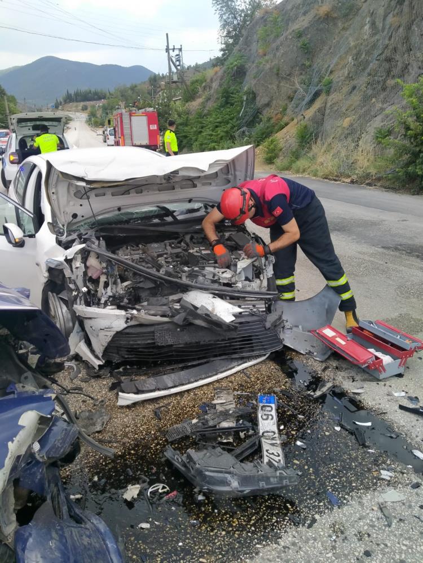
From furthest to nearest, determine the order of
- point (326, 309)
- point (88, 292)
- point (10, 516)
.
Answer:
point (326, 309) > point (88, 292) > point (10, 516)

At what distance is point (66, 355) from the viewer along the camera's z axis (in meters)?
2.41

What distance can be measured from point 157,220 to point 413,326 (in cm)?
285

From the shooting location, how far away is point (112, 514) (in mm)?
2232

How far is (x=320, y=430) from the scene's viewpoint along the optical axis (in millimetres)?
2812

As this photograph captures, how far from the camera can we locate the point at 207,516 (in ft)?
7.18

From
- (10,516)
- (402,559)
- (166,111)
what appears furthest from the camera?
(166,111)

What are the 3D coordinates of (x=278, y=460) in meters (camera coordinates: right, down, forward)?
(0.40, 1.07, 2.46)

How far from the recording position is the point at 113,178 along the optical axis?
348 cm

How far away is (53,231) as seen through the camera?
3660 millimetres

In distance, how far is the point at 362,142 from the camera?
43.9 ft

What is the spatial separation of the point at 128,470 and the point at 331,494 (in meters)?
1.19

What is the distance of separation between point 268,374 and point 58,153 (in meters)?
2.76

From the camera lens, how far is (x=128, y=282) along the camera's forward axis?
3621 millimetres

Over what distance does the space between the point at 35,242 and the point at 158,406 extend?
6.65 ft

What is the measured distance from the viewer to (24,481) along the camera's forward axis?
160 cm

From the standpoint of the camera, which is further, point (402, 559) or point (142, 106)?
point (142, 106)

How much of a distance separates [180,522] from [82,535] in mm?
750

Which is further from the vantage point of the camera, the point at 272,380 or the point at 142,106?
the point at 142,106

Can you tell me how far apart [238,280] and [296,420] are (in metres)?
1.36

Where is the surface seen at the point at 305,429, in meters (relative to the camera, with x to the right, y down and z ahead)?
(0.65, 1.01, 2.82)

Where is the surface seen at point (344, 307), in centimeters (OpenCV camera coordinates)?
(131, 26, 409)

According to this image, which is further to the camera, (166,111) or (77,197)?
(166,111)
